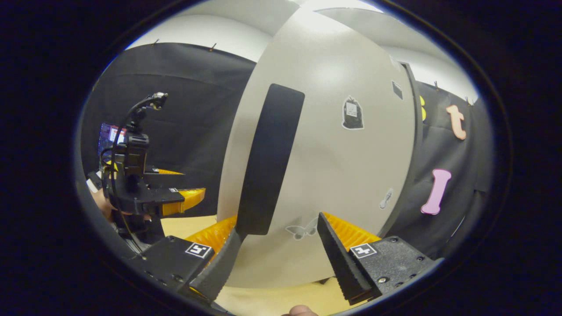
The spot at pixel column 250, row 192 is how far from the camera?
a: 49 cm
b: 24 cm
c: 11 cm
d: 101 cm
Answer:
c: 11 cm
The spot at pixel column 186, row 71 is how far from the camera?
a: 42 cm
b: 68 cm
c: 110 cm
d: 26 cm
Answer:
b: 68 cm
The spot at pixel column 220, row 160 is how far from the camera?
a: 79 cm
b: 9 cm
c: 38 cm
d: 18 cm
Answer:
a: 79 cm
